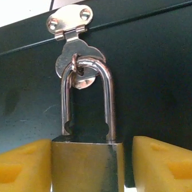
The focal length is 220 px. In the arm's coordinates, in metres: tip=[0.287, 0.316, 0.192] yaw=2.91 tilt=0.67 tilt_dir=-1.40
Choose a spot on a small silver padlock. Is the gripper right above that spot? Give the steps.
Small silver padlock: at (87, 170)
Spot straight below the gripper: (92, 150)
Error right in the picture ≈ 0.002 m
Error up in the picture ≈ -0.005 m
Picture right, in the arm's axes = (cos(yaw), sin(yaw)) = (cos(2.91), sin(2.91)) = (-0.973, 0.230)
Picture up, in the arm's axes = (-sin(yaw), cos(yaw)) = (-0.230, -0.973)
Move = error right × picture right + error up × picture up = 0.002 × (-0.973, 0.230) + (-0.005) × (-0.230, -0.973) = (-0.001, 0.005) m
Target = tip + move = (0.287, 0.316) + (-0.001, 0.005) = (0.286, 0.321) m
Distance to move = √((-0.001)² + 0.005²) = 0.005 m
Lined up (within 0.02 m)? 0.005 < 0.02, so yes
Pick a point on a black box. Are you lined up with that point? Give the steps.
Black box: at (190, 54)
Spot straight below the gripper: (92, 150)
Error right in the picture ≈ 0.041 m
Error up in the picture ≈ 0.037 m
Picture right, in the arm's axes = (cos(yaw), sin(yaw)) = (cos(2.91), sin(2.91)) = (-0.973, 0.230)
Picture up, in the arm's axes = (-sin(yaw), cos(yaw)) = (-0.230, -0.973)
Move = error right × picture right + error up × picture up = 0.041 × (-0.973, 0.230) + 0.037 × (-0.230, -0.973) = (-0.048, -0.027) m
Target = tip + move = (0.287, 0.316) + (-0.048, -0.027) = (0.239, 0.289) m
Distance to move = √((-0.048)² + (-0.027)²) = 0.055 m
Lined up (within 0.02 m)? 0.055 ≥ 0.02, so no
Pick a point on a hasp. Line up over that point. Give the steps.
Hasp: at (69, 20)
Spot straight below the gripper: (92, 150)
Error right in the picture ≈ -0.009 m
Error up in the picture ≈ 0.056 m
Picture right, in the arm's axes = (cos(yaw), sin(yaw)) = (cos(2.91), sin(2.91)) = (-0.973, 0.230)
Picture up, in the arm's axes = (-sin(yaw), cos(yaw)) = (-0.230, -0.973)
Move = error right × picture right + error up × picture up = -0.009 × (-0.973, 0.230) + 0.056 × (-0.230, -0.973) = (-0.004, -0.057) m
Target = tip + move = (0.287, 0.316) + (-0.004, -0.057) = (0.283, 0.259) m
Distance to move = √((-0.004)² + (-0.057)²) = 0.057 m
Lined up before the move (within 0.02 m)? 0.057 ≥ 0.02, so no
